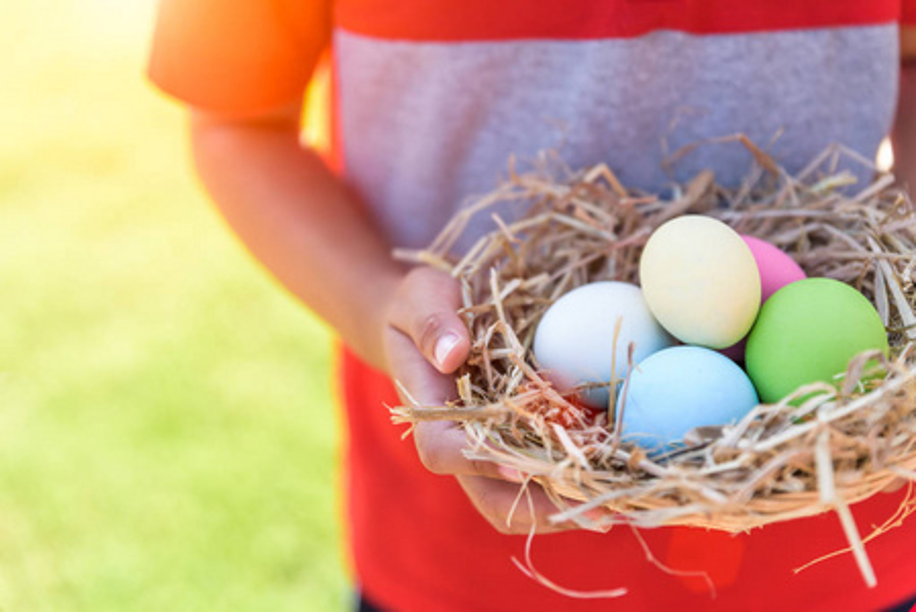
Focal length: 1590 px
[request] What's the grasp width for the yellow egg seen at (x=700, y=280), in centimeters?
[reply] 4.6 cm
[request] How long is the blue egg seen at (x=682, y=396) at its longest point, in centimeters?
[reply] 4.9 cm
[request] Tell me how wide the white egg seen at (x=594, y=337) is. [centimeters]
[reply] 4.0 cm
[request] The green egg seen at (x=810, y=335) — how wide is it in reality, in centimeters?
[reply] 4.1 cm
